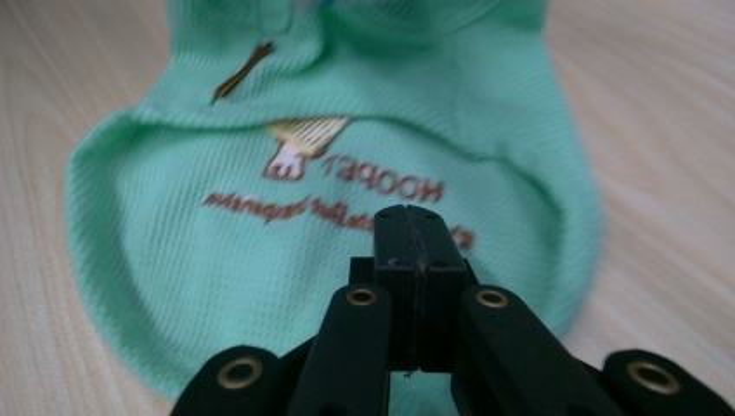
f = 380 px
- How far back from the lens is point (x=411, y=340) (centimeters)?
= 7.5
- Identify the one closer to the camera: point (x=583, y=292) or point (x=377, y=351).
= point (x=377, y=351)
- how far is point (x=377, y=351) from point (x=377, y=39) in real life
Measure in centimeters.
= 14.0
